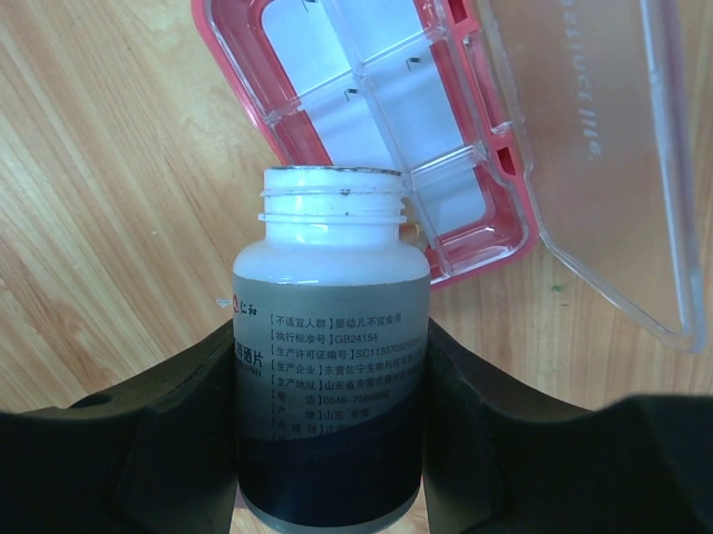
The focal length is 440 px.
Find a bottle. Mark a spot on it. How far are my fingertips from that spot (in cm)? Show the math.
Where the fingertips would meet: at (334, 321), depth ~ 14.9 cm
Bottle: at (330, 292), depth ~ 9.0 cm
Forward = object depth - fingertip depth = 9.0 - 14.9 = -5.9 cm
Right of the fingertips ~ 0.2 cm
Down from the fingertips ~ -1.4 cm
Distance = sqrt(forward**2 + right**2 + down**2) = sqrt((-5.9)**2 + 0.2**2 + (-1.4)**2) = 6.1 cm
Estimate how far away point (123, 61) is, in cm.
13.3
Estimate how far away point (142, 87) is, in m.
0.137
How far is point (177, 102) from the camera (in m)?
0.139
